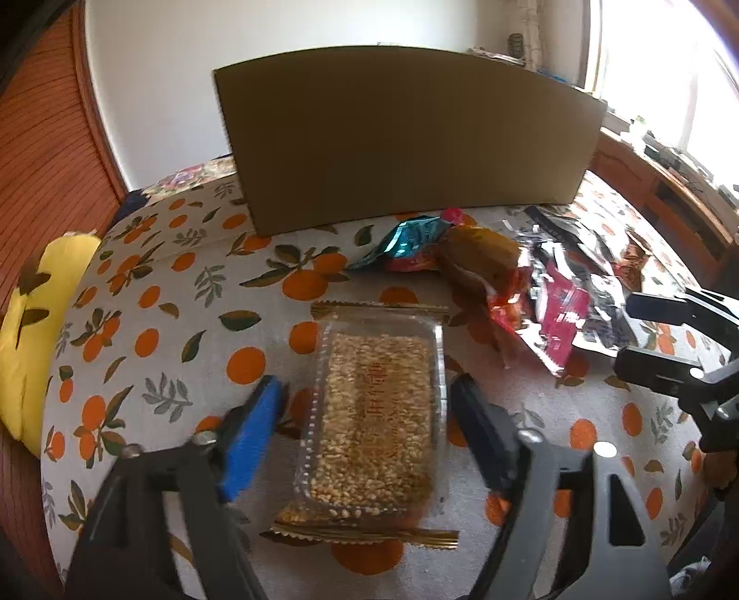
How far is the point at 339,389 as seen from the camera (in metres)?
0.101

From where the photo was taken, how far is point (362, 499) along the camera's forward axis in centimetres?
7.6

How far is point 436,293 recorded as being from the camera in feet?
0.510

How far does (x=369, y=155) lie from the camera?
0.515 ft

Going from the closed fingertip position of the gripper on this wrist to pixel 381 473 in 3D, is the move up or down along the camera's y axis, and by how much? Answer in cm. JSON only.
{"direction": "down", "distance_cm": 2.1}

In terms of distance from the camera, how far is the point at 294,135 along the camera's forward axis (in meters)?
0.135

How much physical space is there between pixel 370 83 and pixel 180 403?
0.193 metres

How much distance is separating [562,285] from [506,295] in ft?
0.179

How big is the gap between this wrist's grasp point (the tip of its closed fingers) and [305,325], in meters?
0.042

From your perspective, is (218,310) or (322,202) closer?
(218,310)

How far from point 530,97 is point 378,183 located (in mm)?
131

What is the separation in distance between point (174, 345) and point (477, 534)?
0.177m

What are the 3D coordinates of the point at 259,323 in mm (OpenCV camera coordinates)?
(-57, 10, 143)

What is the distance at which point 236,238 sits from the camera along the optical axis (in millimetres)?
191

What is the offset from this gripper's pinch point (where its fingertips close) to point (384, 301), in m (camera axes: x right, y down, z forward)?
(0.009, -0.037, 0.021)

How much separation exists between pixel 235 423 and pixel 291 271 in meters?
0.107

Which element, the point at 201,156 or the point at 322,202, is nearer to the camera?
the point at 322,202

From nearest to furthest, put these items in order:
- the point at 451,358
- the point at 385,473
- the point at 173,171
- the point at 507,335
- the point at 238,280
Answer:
1. the point at 385,473
2. the point at 507,335
3. the point at 451,358
4. the point at 238,280
5. the point at 173,171

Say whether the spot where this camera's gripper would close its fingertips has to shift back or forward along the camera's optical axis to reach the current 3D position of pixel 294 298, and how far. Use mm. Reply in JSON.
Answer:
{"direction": "forward", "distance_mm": 23}

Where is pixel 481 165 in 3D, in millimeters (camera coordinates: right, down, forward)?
(82, -102, 177)

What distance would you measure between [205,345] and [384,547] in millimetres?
130

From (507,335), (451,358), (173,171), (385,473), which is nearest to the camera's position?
(385,473)

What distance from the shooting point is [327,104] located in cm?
12.4

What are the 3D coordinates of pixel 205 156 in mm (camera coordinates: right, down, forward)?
(-1082, -996, 1477)

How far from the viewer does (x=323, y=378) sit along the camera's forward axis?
0.104 metres

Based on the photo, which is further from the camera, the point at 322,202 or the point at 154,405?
the point at 322,202

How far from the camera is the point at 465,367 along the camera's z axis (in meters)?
0.127
